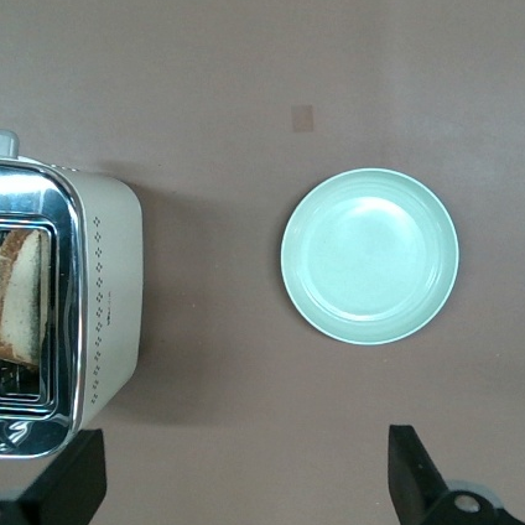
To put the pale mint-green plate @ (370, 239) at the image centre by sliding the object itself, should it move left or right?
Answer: left
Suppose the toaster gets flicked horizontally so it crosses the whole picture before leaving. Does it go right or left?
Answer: right
